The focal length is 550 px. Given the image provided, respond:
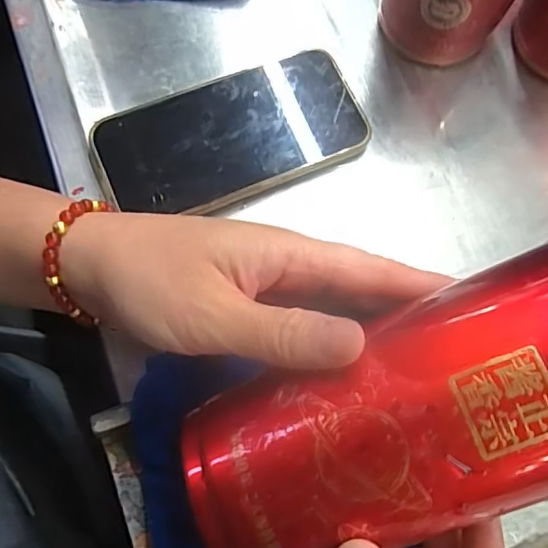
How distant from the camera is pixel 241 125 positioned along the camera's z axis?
0.333 meters

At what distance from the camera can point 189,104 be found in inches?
13.23

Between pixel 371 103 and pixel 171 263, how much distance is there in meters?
0.205

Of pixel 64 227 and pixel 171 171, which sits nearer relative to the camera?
pixel 64 227

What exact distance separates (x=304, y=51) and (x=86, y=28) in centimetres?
14.7

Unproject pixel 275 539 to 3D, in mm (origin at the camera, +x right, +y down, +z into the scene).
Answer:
(1, 90, 186)

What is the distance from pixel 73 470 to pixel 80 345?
0.370 feet

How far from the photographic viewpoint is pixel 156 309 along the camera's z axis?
0.678 feet

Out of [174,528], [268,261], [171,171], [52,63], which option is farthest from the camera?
[52,63]

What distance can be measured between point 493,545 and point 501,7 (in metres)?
0.286

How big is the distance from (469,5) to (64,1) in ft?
0.846

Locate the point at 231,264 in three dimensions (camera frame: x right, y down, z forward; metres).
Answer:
(-0.017, -0.004, 0.212)

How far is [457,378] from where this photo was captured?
177 millimetres

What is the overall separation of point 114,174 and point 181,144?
0.043 meters

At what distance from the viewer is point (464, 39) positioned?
1.103ft

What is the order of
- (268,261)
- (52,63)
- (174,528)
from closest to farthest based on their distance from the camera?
1. (268,261)
2. (174,528)
3. (52,63)

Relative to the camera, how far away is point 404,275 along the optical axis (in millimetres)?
234

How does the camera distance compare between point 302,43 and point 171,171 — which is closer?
point 171,171

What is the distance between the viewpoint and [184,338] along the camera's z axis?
20.6 centimetres

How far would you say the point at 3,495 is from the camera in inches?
9.80

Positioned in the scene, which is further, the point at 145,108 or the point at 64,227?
the point at 145,108

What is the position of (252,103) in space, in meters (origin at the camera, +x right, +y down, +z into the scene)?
(-0.013, -0.105, 0.338)

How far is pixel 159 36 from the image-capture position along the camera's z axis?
36.3 cm
